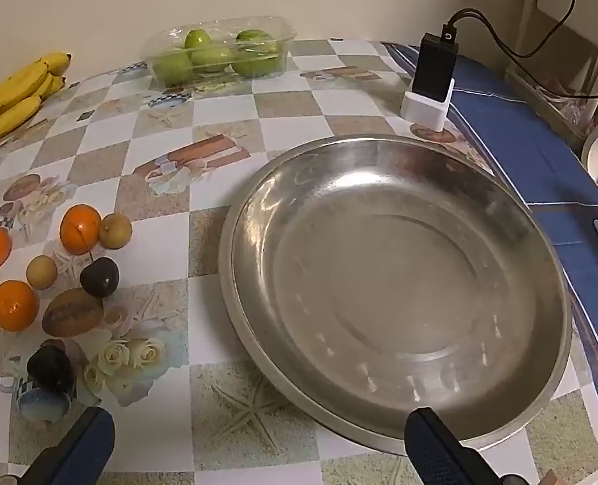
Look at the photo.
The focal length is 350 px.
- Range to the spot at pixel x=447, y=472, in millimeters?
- 70mm
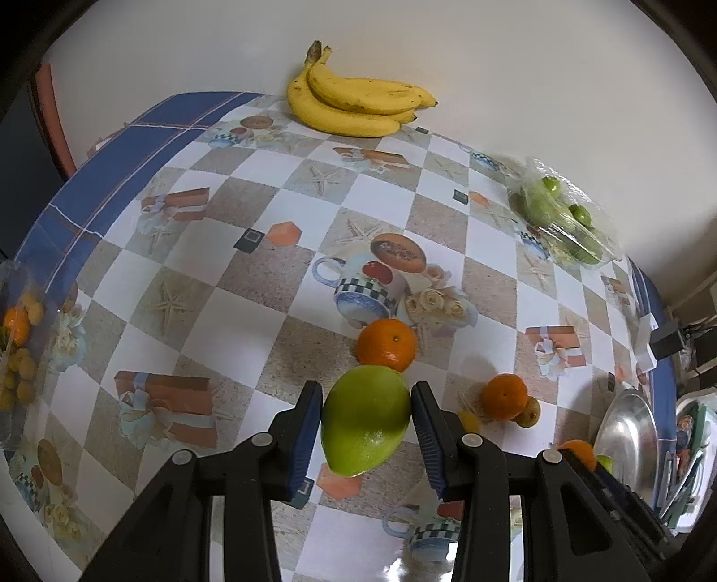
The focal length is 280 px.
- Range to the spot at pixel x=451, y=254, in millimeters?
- 259mm
